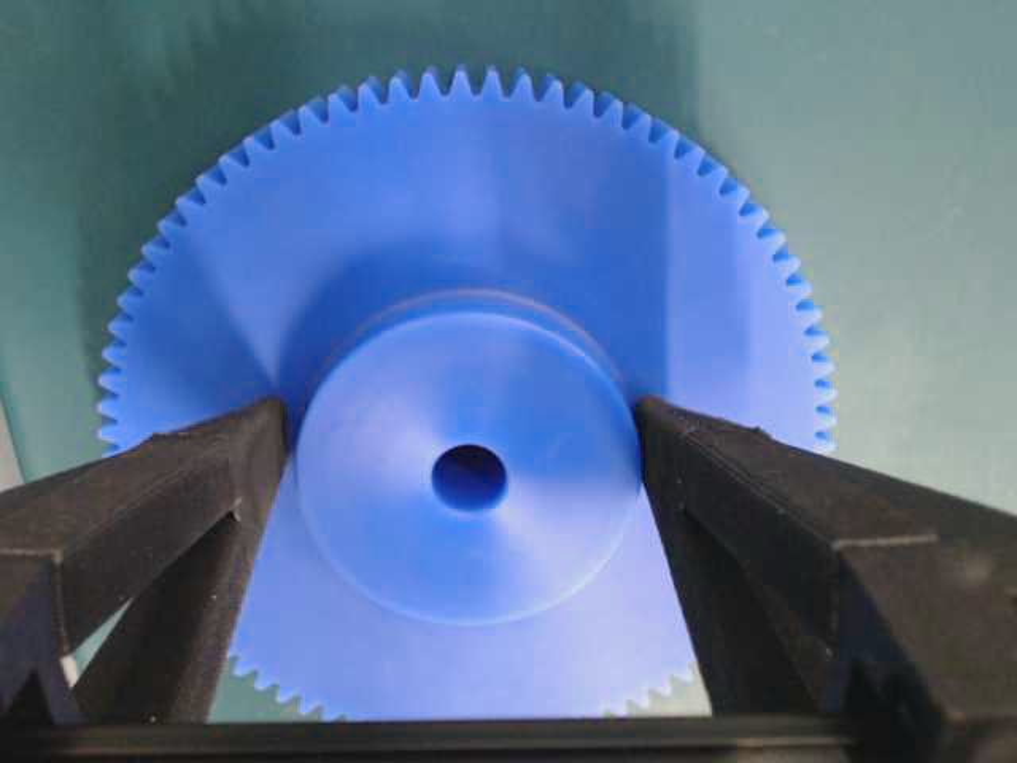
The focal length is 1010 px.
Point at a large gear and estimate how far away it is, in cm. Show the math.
Pixel: (479, 239)
Endpoints: (103, 398), (832, 388)
Span in pixels = sqrt((832 - 103)^2 + (398 - 388)^2) = 729 px
Real span: about 12.7 cm
Distance = focal length * real span / span in pixels = 1010 * 12.7 / 729 = 17.6 cm
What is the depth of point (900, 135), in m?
0.174
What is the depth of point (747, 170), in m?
0.176
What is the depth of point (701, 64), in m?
0.169
